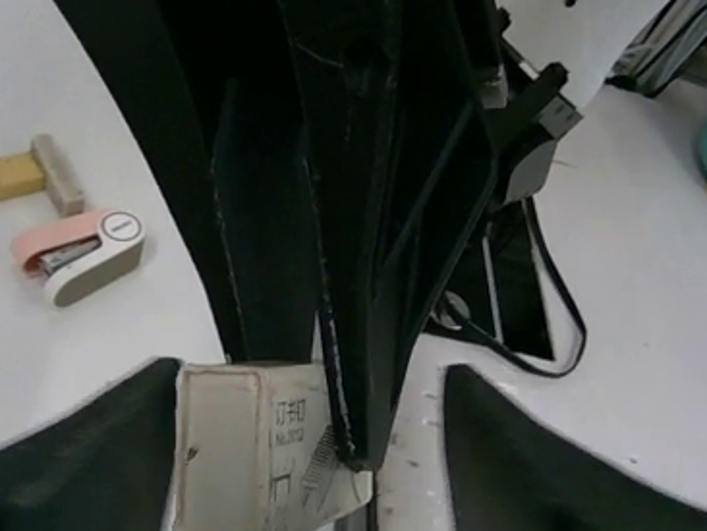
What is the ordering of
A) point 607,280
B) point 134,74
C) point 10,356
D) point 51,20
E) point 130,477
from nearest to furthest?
point 130,477
point 134,74
point 10,356
point 51,20
point 607,280

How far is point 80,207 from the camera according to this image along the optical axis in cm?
42.3

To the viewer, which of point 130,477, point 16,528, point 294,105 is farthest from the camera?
point 294,105

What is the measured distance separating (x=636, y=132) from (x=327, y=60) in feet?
2.152

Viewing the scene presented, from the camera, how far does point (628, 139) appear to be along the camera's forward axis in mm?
701

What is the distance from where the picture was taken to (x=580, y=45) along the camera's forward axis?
1.299 feet

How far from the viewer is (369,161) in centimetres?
13.0

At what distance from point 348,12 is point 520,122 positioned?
29.2cm

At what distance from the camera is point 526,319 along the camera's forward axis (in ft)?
1.670

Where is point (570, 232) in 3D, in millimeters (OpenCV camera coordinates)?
(166, -25, 582)

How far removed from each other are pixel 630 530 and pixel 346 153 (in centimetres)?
8.0

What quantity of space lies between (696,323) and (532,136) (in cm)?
26.0

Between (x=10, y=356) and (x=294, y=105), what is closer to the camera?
(x=294, y=105)

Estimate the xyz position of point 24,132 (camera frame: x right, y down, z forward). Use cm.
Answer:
(-20.1, -8.1, 45.7)

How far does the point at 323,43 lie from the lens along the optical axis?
0.124m

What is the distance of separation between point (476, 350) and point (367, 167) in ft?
1.174

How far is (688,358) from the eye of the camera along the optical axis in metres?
0.543

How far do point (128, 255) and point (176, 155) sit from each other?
0.280 m

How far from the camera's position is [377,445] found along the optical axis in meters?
0.149

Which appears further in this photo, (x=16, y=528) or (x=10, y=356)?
(x=10, y=356)

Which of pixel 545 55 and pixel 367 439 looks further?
pixel 545 55

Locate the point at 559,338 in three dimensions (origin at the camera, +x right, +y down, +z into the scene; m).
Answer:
(0.137, 0.049, 0.507)

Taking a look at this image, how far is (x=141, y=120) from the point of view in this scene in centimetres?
13.9
